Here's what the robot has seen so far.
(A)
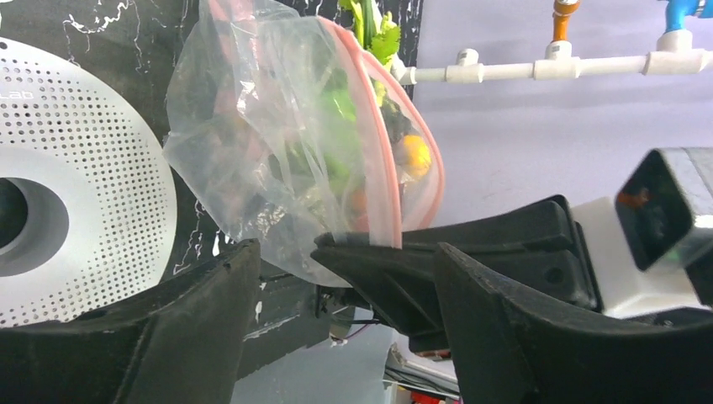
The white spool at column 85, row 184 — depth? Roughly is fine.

22 centimeters

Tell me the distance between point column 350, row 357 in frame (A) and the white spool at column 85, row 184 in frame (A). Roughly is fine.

61 centimeters

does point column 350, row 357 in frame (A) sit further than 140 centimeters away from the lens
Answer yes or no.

no

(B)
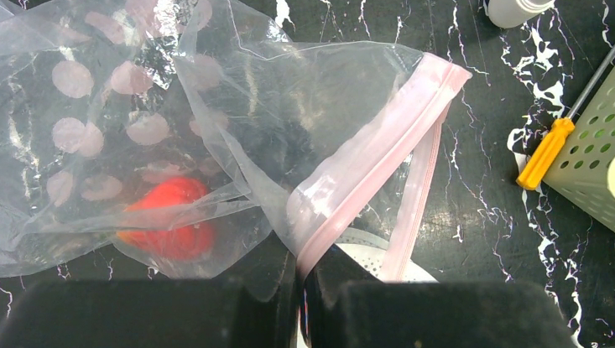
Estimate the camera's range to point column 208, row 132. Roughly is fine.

29 centimeters

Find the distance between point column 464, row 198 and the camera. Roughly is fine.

32 centimeters

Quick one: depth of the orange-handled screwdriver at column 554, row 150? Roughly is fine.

30 centimeters

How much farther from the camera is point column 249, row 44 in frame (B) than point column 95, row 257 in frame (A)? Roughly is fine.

7 centimeters

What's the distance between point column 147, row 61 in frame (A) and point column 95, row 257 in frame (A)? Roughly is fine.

18 centimeters

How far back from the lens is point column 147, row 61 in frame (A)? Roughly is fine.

31 centimeters

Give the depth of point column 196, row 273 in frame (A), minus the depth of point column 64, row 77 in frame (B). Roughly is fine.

-18 centimeters

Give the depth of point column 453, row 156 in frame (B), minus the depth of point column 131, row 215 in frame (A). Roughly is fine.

6 centimeters

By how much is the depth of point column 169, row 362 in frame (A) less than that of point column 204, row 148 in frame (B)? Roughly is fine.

21 centimeters

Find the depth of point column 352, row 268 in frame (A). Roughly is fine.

19 centimeters

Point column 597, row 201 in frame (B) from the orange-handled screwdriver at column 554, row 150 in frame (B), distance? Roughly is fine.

5 centimeters

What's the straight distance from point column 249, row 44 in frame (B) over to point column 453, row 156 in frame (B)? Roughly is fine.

20 centimeters

